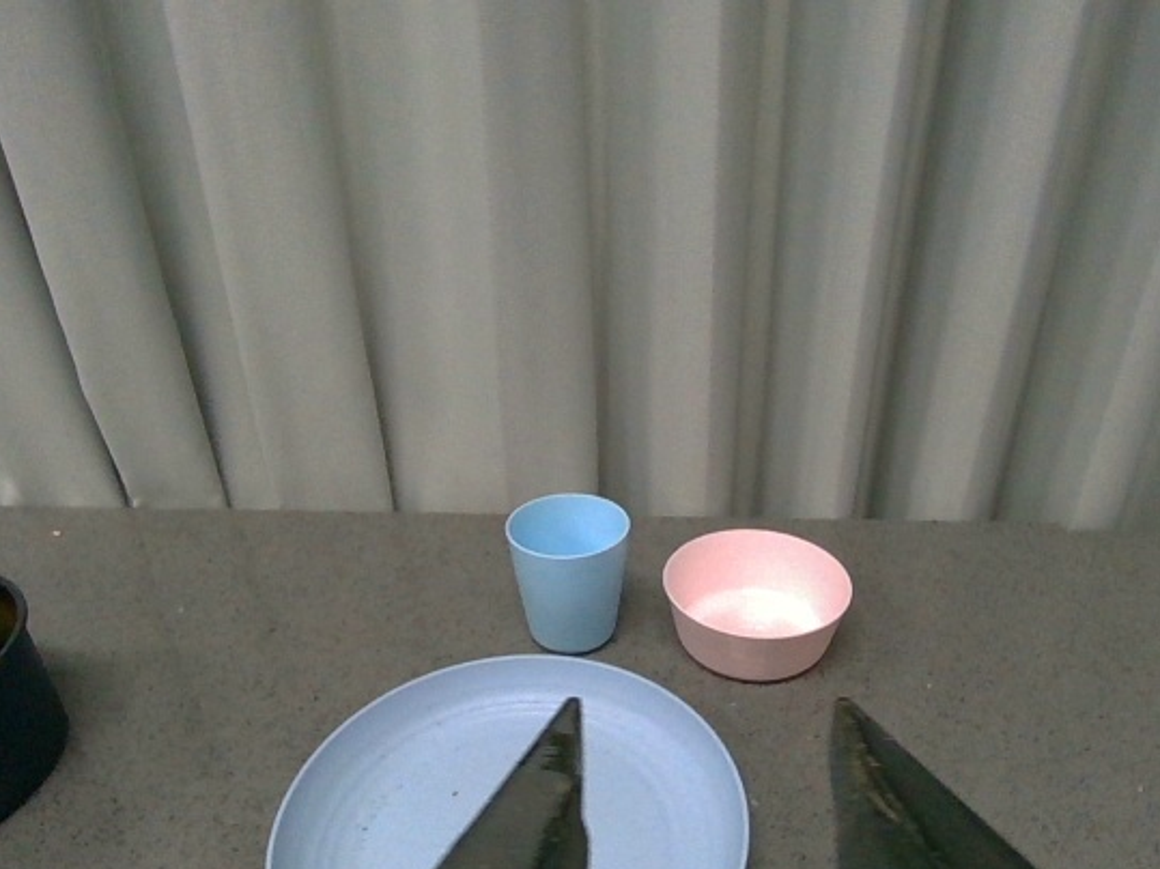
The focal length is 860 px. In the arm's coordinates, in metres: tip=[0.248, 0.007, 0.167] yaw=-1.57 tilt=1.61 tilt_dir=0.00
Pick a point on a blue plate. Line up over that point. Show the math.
Blue plate: pixel (394, 818)
Where the gripper would land: below the picture
Gap right in the picture ~ -0.130 m
Gap up in the picture ~ 0.240 m
Picture right, in the arm's axes = (cos(yaw), sin(yaw)) = (cos(-1.57), sin(-1.57)) = (0.001, -1.000)
Picture up, in the arm's axes = (-sin(yaw), cos(yaw)) = (1.000, 0.001)
Move = gap right * picture right + gap up * picture up = -0.130 * (0.001, -1.000) + 0.240 * (1.000, 0.001) = (0.240, 0.130) m
Target = tip + move = (0.248, 0.007) + (0.240, 0.130) = (0.488, 0.137) m
Length of the move = sqrt(0.240**2 + 0.130**2) = 0.273 m
Lined up before the move (within 0.02 m)? 0.273 >= 0.02, so no
